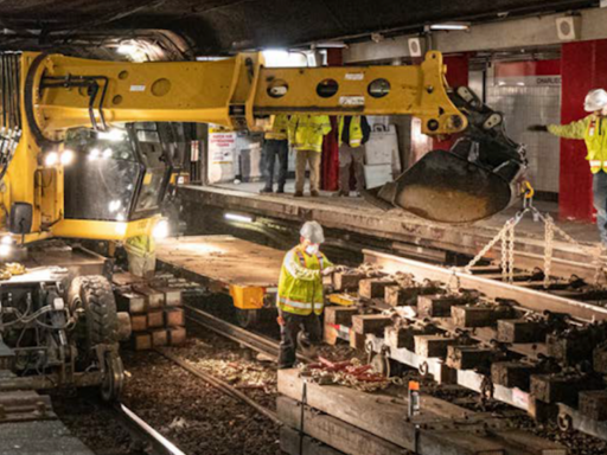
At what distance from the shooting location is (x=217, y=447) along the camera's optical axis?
1030cm

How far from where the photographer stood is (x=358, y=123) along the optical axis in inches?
769

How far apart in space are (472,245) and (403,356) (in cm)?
471

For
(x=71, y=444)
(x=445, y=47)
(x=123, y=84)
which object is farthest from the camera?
(x=445, y=47)

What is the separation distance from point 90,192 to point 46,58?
1.49 meters

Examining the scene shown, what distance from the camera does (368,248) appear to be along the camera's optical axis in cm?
1746

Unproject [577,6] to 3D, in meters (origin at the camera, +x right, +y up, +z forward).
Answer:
(3.41, 2.75, 14.73)

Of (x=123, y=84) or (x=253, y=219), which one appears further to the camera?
(x=253, y=219)

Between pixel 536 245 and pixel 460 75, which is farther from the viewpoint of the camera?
pixel 460 75

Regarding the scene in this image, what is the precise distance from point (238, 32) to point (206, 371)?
1004cm

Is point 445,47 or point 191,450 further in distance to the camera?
point 445,47

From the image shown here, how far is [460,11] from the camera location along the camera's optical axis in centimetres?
1628

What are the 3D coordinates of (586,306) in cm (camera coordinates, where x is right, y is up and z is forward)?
(220, -61, 923)

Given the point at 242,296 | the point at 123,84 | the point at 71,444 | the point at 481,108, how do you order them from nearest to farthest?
the point at 71,444 < the point at 481,108 < the point at 123,84 < the point at 242,296

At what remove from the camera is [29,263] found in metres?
12.3

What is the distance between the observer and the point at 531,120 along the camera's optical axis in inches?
838

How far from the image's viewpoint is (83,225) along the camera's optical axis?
39.9 ft

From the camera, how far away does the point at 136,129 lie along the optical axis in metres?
12.3

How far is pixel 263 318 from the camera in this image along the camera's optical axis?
1597cm

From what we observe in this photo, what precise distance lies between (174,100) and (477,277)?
3164 mm

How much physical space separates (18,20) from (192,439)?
9744 millimetres

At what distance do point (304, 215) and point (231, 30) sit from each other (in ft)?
16.0

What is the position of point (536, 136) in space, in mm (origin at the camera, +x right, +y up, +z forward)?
(4128, 1607, 21019)
